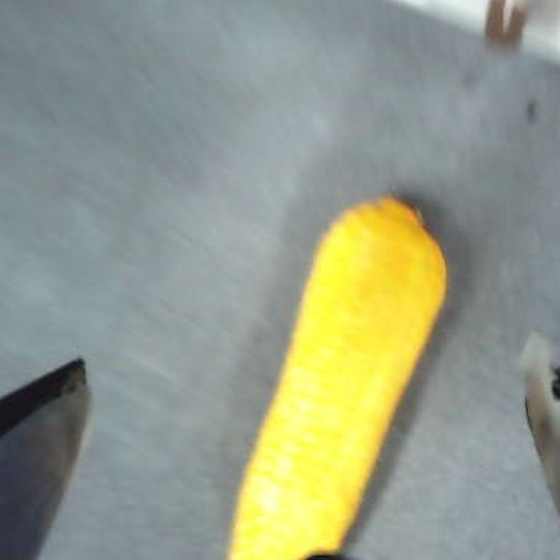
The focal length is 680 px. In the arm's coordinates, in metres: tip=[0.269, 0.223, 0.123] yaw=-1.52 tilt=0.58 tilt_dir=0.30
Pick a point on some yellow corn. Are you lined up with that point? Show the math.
Yellow corn: pixel (377, 280)
Spot straight below the gripper: (353, 378)
Offset right in the picture ≈ 0.008 m
Offset up in the picture ≈ 0.032 m
Picture right, in the arm's axes = (cos(yaw), sin(yaw)) = (cos(-1.52), sin(-1.52)) = (0.051, -0.999)
Picture up, in the arm's axes = (-sin(yaw), cos(yaw)) = (0.999, 0.051)
Move = offset right × picture right + offset up × picture up = 0.008 × (0.051, -0.999) + 0.032 × (0.999, 0.051) = (0.032, -0.006) m
New position = tip + move = (0.269, 0.223) + (0.032, -0.006) = (0.301, 0.217) m
Length of the move = √(0.032² + (-0.006)²) = 0.033 m
Lined up (within 0.02 m)? 0.033 ≥ 0.02, so no
